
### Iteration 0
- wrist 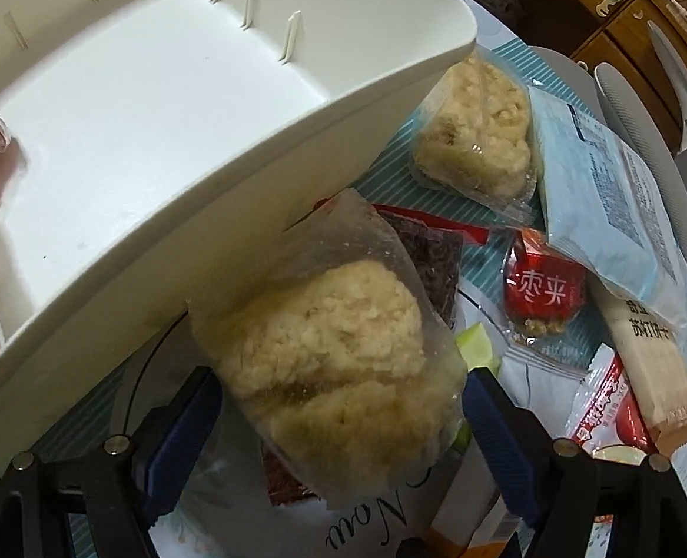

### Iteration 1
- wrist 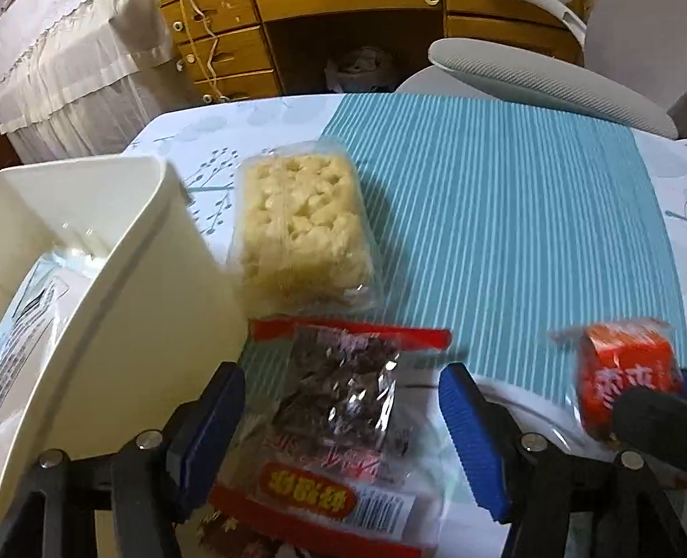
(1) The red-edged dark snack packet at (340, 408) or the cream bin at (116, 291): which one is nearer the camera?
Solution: the cream bin
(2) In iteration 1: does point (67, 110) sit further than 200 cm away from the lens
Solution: no
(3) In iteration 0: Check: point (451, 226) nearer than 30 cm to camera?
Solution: yes
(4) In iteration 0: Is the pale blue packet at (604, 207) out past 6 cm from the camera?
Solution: yes
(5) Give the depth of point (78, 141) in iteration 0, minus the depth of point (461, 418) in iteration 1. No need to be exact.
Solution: 4 cm
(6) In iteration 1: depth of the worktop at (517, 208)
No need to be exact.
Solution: 17 cm
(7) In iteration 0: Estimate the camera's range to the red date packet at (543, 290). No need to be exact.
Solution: 14 cm
